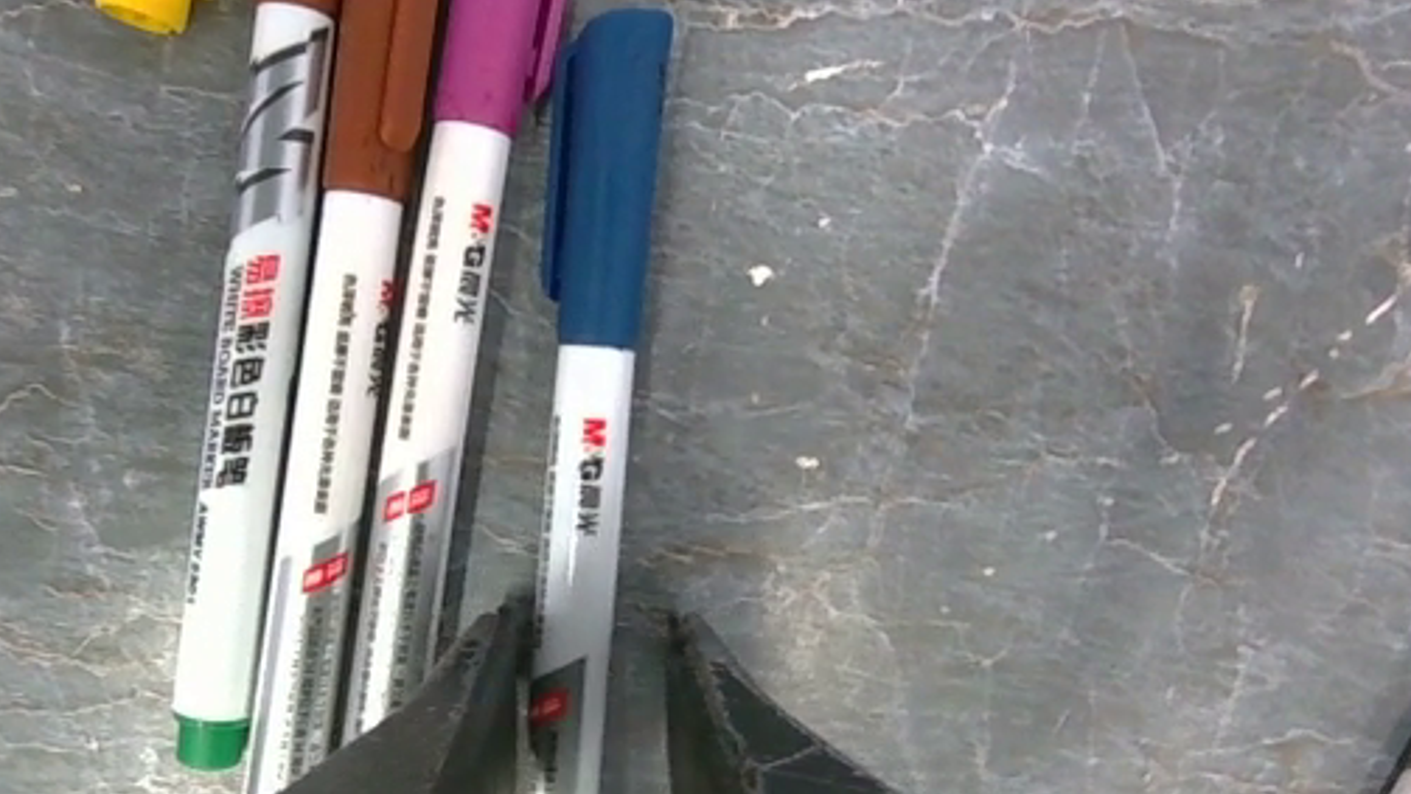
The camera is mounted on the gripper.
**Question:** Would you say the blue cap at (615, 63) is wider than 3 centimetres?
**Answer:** No.

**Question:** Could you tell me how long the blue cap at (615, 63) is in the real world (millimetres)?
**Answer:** Roughly 41 millimetres.

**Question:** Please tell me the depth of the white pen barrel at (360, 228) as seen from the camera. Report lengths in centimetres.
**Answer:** Roughly 13.8 centimetres.

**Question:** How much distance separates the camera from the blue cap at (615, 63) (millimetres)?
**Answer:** Roughly 135 millimetres.

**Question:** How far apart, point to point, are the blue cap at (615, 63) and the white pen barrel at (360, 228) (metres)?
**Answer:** Roughly 0.038 metres.

